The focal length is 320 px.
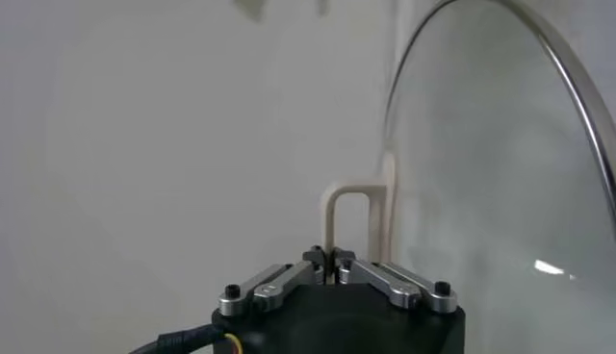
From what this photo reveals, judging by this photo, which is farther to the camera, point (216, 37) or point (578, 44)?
point (216, 37)

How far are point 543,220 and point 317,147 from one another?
0.441 metres

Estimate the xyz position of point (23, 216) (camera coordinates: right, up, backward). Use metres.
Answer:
(-0.592, -0.076, -0.645)

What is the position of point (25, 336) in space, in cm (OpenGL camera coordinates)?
(-63.5, -34.7, -69.9)

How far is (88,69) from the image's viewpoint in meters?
0.579

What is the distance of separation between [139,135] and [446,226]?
55.8cm

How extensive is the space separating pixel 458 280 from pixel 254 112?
0.440 m

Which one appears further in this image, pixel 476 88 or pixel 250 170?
pixel 250 170

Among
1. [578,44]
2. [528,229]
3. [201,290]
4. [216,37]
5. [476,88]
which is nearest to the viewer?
[578,44]

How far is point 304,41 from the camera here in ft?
1.829

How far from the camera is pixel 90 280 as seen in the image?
26.21 inches

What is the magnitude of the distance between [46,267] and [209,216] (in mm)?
380

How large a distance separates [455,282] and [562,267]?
0.129 meters

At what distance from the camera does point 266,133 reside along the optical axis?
59.1cm

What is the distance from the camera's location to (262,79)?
57.1 cm

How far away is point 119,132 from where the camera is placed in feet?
1.966

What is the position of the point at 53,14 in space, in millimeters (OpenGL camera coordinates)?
(-463, 296, -563)

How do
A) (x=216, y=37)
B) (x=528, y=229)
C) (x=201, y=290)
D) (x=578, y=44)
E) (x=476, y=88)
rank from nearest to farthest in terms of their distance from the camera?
1. (x=578, y=44)
2. (x=528, y=229)
3. (x=476, y=88)
4. (x=216, y=37)
5. (x=201, y=290)

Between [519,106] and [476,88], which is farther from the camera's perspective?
[476,88]

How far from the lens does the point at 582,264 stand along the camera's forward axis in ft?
0.499

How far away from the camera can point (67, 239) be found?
0.650m

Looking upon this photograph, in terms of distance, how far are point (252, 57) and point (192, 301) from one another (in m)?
0.508

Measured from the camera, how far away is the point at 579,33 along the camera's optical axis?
15.4 centimetres
